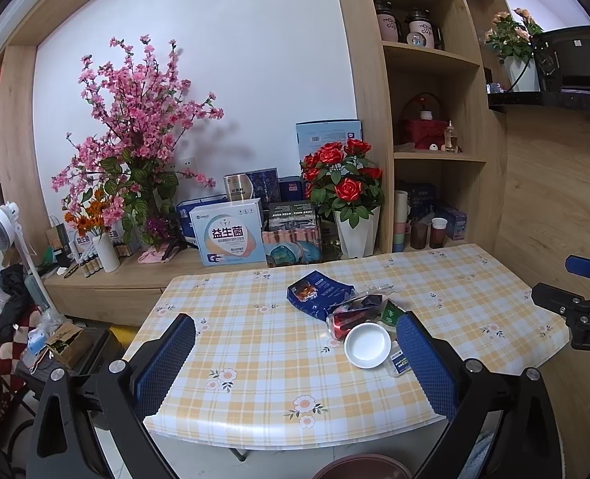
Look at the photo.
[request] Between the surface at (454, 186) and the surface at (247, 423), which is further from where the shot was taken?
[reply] the surface at (454, 186)
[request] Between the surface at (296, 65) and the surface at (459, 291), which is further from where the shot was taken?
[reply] the surface at (296, 65)
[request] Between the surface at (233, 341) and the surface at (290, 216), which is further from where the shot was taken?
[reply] the surface at (290, 216)
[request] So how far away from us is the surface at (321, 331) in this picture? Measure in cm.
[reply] 54.9 cm
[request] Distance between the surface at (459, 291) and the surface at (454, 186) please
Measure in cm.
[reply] 58.5 cm
